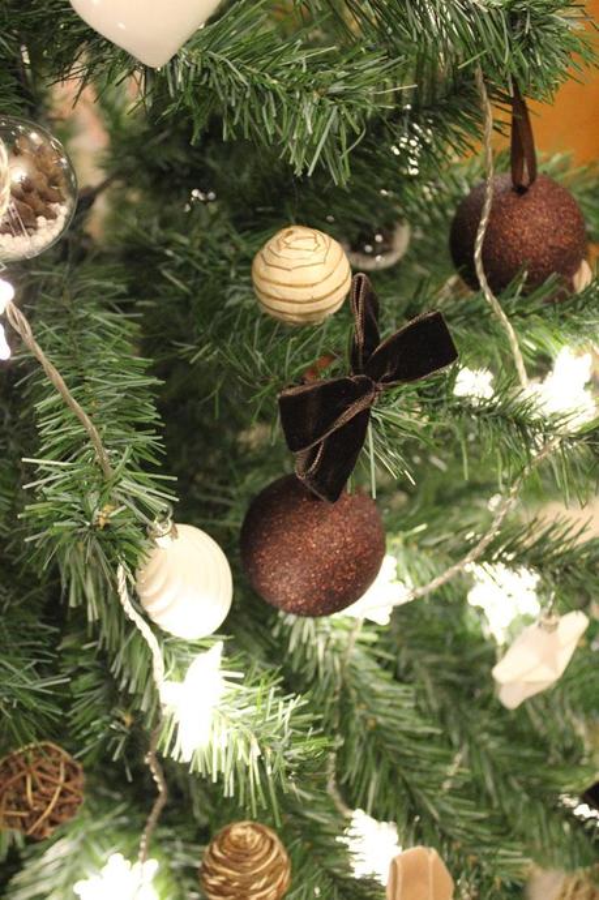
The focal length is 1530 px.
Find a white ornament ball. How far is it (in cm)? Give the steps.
Location: (185, 583)
Opposite edges: (180, 525), (191, 639)
Apparent size = sqrt((191 - 180)^2 + (639 - 525)^2) = 115 px
Actual size: about 5.8 cm
Depth = focal length * actual size / apparent size = 1530 * 5.8 / 115 = 77.2 cm
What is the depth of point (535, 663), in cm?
91.6
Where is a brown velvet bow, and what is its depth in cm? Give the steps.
Location: (355, 394)
Opposite edges: (298, 475), (426, 313)
Apparent size = sqrt((426 - 298)^2 + (475 - 313)^2) = 206 px
Actual size: about 10.0 cm
Depth = focal length * actual size / apparent size = 1530 * 10.0 / 206 = 74.3 cm
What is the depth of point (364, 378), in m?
0.745
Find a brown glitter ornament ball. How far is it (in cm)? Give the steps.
Location: (311, 548)
Opposite edges: (242, 534), (381, 562)
Apparent size = sqrt((381 - 242)^2 + (562 - 534)^2) = 142 px
Actual size: about 7.4 cm
Depth = focal length * actual size / apparent size = 1530 * 7.4 / 142 = 79.7 cm
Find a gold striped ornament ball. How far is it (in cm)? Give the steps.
Location: (302, 275)
Opposite edges: (255, 287), (349, 264)
Apparent size = sqrt((349 - 255)^2 + (287 - 264)^2) = 97 px
Actual size: about 5.0 cm
Depth = focal length * actual size / apparent size = 1530 * 5.0 / 97 = 78.9 cm
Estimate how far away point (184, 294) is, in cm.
89.0
